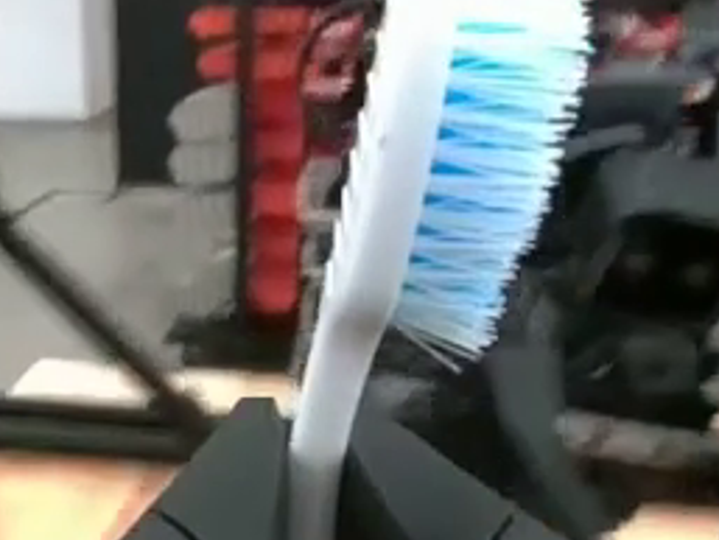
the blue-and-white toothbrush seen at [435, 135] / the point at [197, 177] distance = 281.0 centimeters
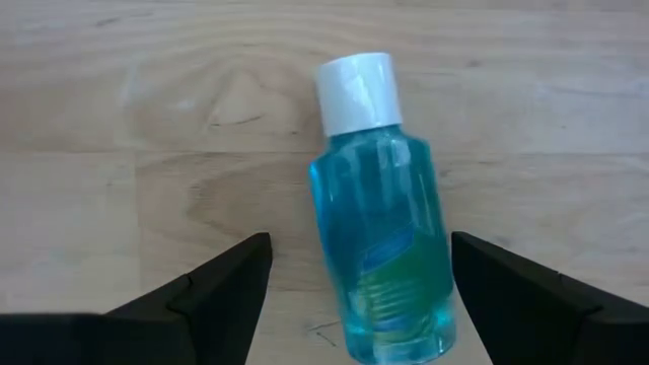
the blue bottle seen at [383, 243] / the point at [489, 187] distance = 5.0 centimeters
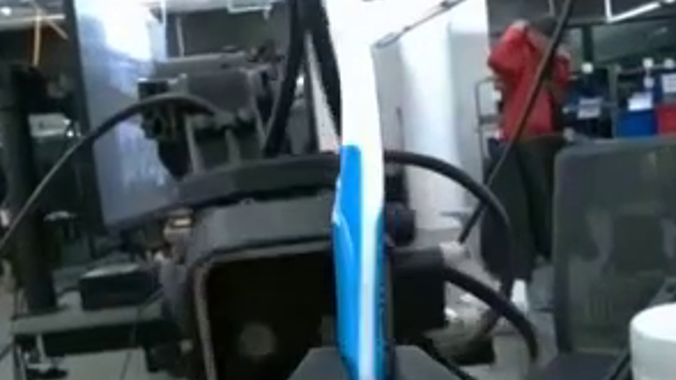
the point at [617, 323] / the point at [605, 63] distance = 353.1 centimeters
